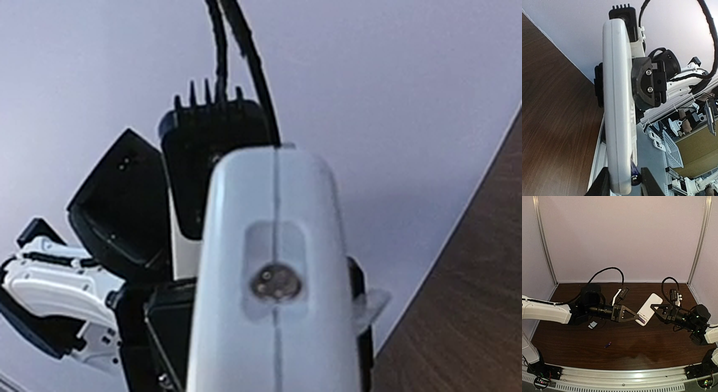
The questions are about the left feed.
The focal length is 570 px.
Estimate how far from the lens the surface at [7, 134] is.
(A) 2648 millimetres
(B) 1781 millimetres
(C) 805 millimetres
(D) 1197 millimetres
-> (C) 805 millimetres
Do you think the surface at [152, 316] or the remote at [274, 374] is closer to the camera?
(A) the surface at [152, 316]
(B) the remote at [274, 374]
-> (B) the remote at [274, 374]
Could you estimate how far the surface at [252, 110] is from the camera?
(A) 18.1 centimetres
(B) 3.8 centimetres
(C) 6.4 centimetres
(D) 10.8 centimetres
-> (A) 18.1 centimetres
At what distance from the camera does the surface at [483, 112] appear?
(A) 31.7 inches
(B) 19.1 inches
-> (A) 31.7 inches
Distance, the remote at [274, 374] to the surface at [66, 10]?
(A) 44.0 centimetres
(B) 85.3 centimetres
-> (B) 85.3 centimetres
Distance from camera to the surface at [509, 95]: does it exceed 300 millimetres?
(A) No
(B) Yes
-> (B) Yes
